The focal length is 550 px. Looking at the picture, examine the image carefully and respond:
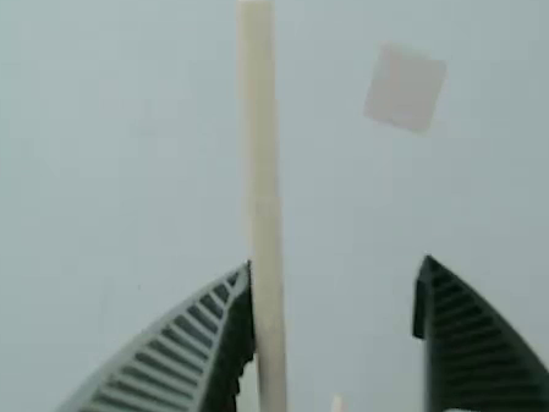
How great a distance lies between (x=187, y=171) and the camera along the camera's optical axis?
0.409 m

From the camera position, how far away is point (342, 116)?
41.5cm

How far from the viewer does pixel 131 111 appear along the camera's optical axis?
39.4 cm

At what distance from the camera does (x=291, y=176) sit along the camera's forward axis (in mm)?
422

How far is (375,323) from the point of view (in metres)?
0.464

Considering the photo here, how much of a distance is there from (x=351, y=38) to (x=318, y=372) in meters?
0.273

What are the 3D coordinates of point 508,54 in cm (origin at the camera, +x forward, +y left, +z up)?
(41.4, -18.1, 11.8)

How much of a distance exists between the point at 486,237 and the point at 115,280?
298 millimetres

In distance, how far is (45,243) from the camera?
40.9 cm

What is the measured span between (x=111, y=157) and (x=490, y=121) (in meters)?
0.291

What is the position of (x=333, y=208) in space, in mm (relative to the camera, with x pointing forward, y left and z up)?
(433, -46, -2)

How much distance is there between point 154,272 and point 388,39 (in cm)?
24.8

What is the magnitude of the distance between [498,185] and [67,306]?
1.140 feet

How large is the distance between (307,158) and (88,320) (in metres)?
0.204

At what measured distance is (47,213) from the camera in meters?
0.404

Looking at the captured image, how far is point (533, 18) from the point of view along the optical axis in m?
0.408

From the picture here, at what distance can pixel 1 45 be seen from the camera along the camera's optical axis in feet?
1.223

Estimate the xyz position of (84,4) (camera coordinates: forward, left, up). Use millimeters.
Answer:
(374, 126, 135)
